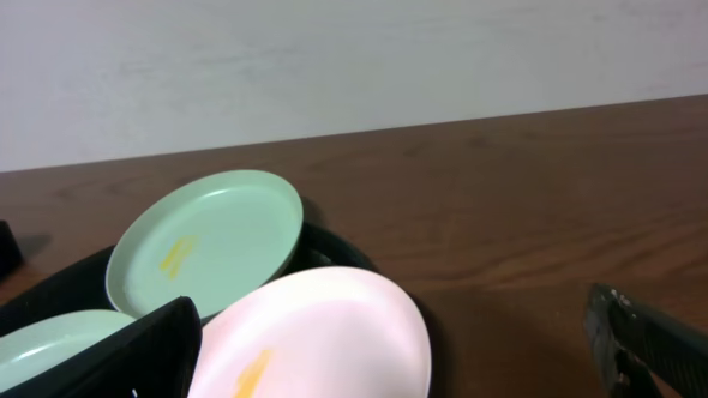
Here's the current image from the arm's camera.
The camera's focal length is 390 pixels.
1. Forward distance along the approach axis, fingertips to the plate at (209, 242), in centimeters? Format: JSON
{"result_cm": 25.2}
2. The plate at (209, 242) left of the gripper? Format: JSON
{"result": true}
